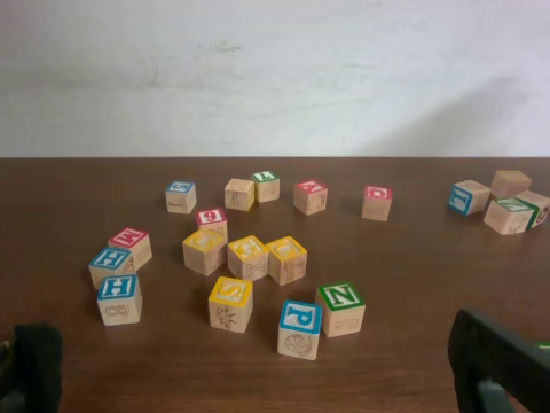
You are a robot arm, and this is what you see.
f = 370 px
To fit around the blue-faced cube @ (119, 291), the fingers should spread 3 cm.
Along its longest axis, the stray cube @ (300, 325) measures 4 cm.
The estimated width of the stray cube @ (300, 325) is 3 cm.
